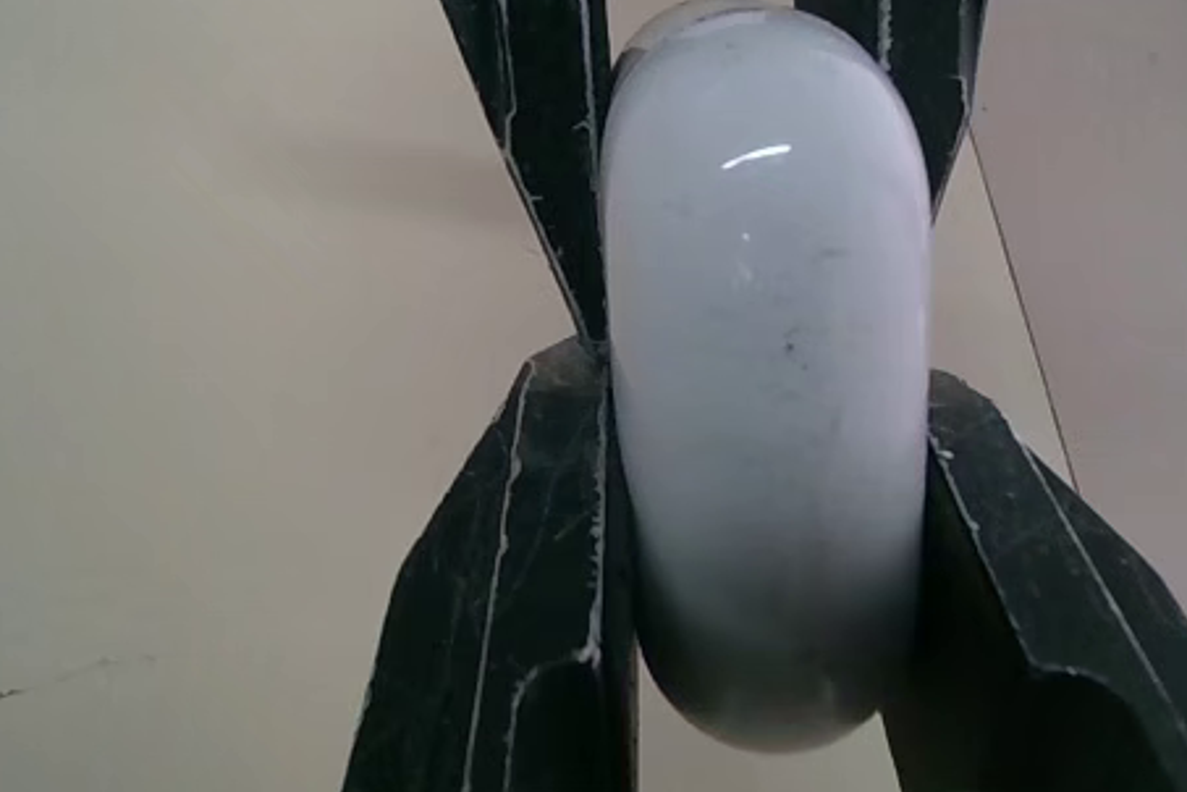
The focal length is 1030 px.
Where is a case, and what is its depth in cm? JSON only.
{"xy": [769, 381], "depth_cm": 6.3}
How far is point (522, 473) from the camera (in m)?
0.067
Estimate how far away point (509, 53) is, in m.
0.077
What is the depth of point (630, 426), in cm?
6.8
